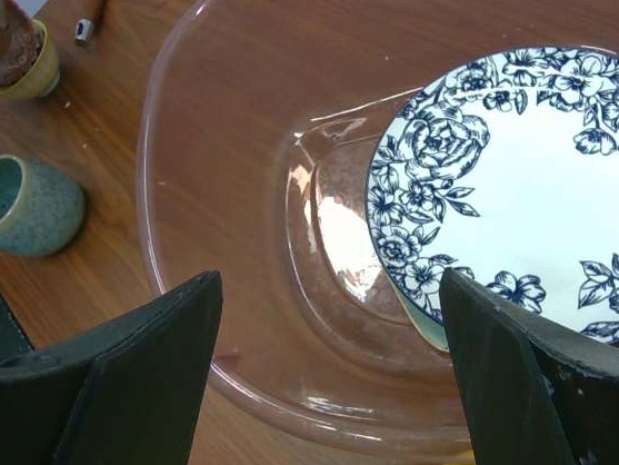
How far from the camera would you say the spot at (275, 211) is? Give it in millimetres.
That's 436 mm.
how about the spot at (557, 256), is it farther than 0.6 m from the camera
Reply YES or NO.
NO
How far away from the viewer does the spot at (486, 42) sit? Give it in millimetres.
The camera is 411 mm from the spot at (486, 42).
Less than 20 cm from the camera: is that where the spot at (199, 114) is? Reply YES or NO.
NO
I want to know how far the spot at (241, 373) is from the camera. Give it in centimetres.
39.5 cm, roughly.
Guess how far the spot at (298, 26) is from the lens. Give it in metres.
Around 0.504 m.
